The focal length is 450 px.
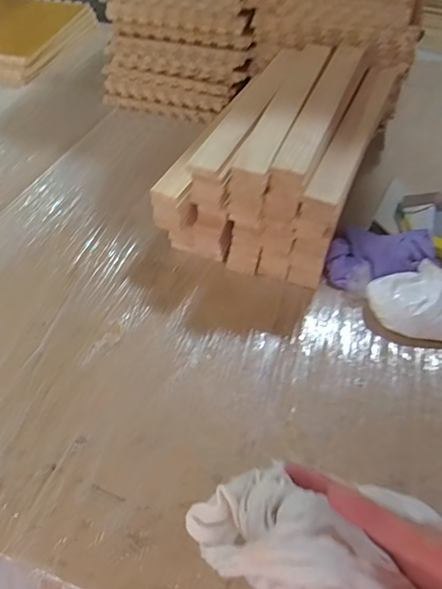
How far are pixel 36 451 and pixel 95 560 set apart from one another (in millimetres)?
131

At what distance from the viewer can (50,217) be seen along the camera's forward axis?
700 mm

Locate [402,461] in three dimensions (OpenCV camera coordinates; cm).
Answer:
(18.8, 17.8, 50.1)

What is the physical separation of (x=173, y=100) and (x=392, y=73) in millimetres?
385

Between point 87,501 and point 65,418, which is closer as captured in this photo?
point 87,501

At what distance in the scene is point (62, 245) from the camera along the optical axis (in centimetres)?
66.4

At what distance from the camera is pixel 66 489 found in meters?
0.446

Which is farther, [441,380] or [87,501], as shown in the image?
[441,380]

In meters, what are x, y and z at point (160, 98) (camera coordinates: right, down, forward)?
(-0.123, -0.387, 0.889)

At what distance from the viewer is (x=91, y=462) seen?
0.466m

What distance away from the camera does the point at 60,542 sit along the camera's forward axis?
0.414 metres

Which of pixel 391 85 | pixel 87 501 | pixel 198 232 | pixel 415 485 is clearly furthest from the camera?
pixel 391 85

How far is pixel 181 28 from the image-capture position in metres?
0.789

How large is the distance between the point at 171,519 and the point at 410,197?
58.9 cm

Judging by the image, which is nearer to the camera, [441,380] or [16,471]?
[16,471]

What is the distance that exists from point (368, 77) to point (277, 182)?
0.325 meters

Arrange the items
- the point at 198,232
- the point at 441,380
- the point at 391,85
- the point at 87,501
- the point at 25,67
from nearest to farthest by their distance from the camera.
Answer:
1. the point at 87,501
2. the point at 441,380
3. the point at 198,232
4. the point at 391,85
5. the point at 25,67

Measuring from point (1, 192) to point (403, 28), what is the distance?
0.699 m

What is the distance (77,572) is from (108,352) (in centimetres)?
23.8

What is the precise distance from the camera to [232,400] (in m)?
0.528

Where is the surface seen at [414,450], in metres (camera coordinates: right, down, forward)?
(0.205, 0.168, 0.510)

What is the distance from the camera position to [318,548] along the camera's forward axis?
227mm

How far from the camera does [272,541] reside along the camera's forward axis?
22.9 centimetres
